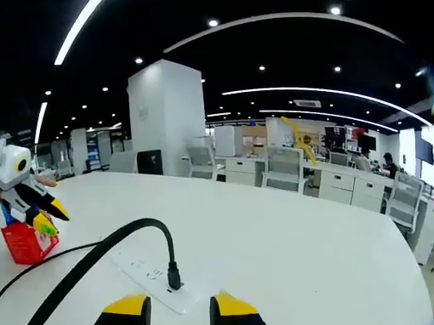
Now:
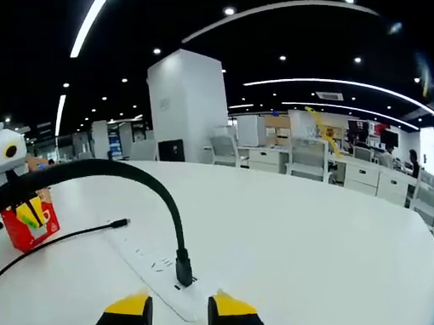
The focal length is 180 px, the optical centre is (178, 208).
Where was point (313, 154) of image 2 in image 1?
[289, 162]
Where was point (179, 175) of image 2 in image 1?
[162, 190]
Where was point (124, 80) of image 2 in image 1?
[105, 89]
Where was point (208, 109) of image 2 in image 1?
[186, 119]
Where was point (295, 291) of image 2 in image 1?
[262, 289]
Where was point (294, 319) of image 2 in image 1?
[261, 310]
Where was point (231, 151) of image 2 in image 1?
[208, 160]
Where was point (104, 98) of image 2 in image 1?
[84, 106]
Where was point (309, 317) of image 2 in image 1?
[273, 308]
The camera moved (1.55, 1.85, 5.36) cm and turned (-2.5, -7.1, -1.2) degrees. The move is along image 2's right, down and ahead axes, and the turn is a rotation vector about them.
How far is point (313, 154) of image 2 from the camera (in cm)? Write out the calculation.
Match in image 1: (289, 162)
Lens distortion: too large to triangulate
Depth: about 137.5 cm
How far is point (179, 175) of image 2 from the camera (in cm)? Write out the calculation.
Match in image 1: (162, 190)
Lens distortion: small
With the camera's turn undone = (162, 190) rotated by (2.5, 7.1, 1.2) degrees = (185, 182)
Disparity in y = 182 - 175 = 7 px, too small to triangulate
Depth: about 69.8 cm
